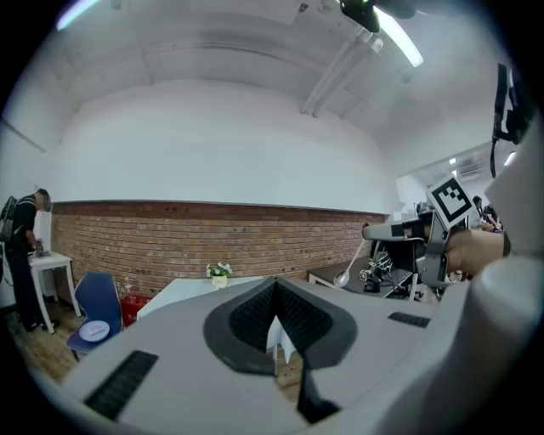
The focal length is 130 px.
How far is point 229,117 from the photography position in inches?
43.12

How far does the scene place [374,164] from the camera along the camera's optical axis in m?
1.85

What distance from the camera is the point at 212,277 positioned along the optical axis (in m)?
0.89

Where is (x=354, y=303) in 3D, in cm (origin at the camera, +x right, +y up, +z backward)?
(5.0, -5.3, -6.0)

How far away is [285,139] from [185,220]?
1.28m

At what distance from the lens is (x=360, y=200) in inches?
61.26

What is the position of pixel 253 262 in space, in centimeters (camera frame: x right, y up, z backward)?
(-16.8, -43.0, -115.5)

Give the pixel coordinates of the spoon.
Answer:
[350, 264]

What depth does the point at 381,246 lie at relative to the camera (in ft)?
3.37

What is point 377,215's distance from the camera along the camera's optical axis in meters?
1.88

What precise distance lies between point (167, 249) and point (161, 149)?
2.959 ft

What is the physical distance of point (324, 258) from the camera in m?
1.40

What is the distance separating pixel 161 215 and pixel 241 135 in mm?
1058

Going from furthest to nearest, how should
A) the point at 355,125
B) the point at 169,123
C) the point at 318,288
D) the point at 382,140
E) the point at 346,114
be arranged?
the point at 382,140
the point at 355,125
the point at 346,114
the point at 169,123
the point at 318,288

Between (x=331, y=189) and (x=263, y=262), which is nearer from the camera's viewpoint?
(x=263, y=262)

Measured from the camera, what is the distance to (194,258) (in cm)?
99.5

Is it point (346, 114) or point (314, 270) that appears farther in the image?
point (346, 114)

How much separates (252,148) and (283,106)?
84.7 cm
